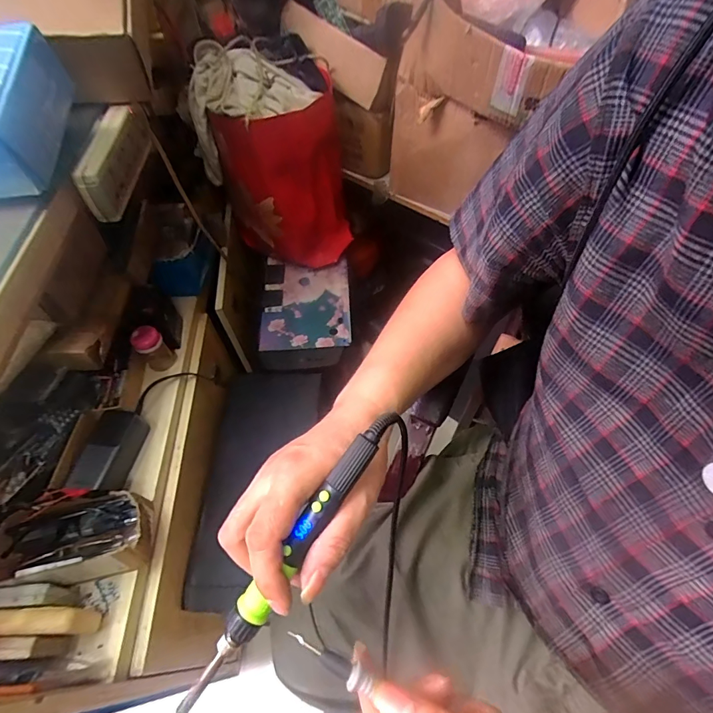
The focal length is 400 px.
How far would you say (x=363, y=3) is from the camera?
0.751 m

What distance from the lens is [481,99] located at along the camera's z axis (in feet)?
1.954

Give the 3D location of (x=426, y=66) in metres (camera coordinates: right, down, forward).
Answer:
(0.112, -0.463, 0.646)

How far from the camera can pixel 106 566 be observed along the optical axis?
503 millimetres

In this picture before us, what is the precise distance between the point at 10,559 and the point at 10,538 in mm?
26

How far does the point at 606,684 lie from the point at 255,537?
0.275 m

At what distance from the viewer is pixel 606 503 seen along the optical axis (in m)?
0.291

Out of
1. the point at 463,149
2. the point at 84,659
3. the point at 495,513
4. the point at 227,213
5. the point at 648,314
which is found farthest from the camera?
the point at 227,213

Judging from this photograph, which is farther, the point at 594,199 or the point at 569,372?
the point at 569,372

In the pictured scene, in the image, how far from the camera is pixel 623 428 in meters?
0.283

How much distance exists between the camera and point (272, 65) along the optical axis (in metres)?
0.765

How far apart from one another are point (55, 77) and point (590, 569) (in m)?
0.687

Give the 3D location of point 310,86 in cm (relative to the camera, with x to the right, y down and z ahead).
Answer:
(-8.6, -51.2, 76.5)

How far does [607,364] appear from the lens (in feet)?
0.909

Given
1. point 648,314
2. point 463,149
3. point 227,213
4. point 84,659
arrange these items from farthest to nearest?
point 227,213 > point 463,149 > point 84,659 > point 648,314

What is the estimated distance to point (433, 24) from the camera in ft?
1.918

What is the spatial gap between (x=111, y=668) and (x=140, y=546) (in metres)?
0.134

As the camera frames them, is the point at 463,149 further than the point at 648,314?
Yes

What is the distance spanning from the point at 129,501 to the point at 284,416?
325mm

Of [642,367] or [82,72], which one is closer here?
[642,367]

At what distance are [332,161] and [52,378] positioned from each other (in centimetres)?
66.4

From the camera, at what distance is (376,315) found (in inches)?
54.92

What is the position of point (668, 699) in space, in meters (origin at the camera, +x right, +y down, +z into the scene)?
(0.204, 0.225, 0.265)
